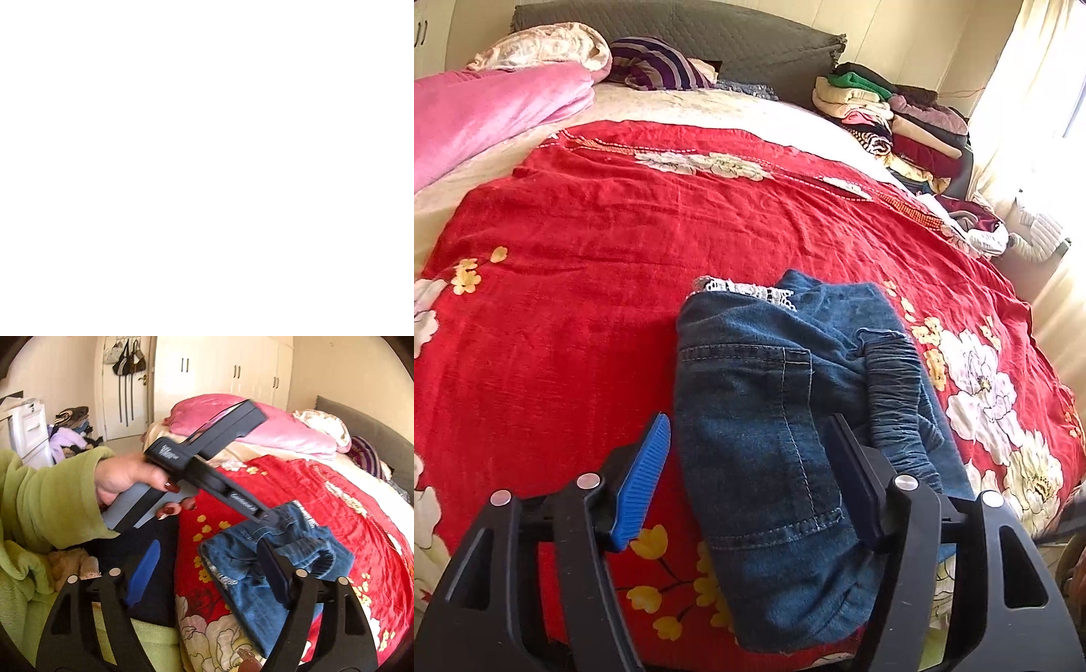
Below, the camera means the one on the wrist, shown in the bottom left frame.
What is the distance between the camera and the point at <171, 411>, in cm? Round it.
I'd say 93 centimetres.
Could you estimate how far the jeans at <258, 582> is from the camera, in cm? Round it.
Depth: 18 centimetres.
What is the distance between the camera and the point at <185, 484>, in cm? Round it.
Looks like 14 centimetres.
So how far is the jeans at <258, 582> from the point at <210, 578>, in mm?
They're about 73 millimetres apart.
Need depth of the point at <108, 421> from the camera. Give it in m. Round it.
2.09 metres, roughly.
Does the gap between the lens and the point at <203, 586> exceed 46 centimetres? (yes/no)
no
